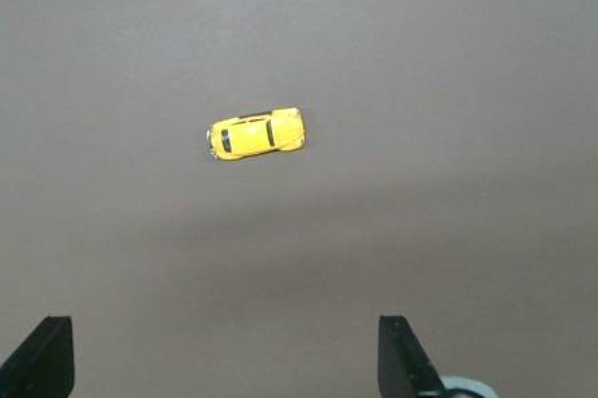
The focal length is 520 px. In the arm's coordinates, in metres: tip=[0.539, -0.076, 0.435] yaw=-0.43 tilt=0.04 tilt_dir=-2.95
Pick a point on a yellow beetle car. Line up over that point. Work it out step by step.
Yellow beetle car: at (275, 130)
Where the gripper would land: (265, 142)
Gap right in the image: about 0.012 m
Gap up in the image: about 0.013 m
Image right, in the arm's axes = (cos(yaw), sin(yaw)) = (cos(-0.43), sin(-0.43)) = (0.909, -0.417)
Image up, in the arm's axes = (-sin(yaw), cos(yaw)) = (0.417, 0.909)
Move = gap right * image right + gap up * image up = 0.012 * (0.909, -0.417) + 0.013 * (0.417, 0.909) = (0.016, 0.007) m
Target = tip + move = (0.539, -0.076) + (0.016, 0.007) = (0.555, -0.069) m
Distance to move = sqrt(0.016^2 + 0.007^2) = 0.017 m
Lined up already (within 0.02 m)? 0.017 < 0.02, so yes
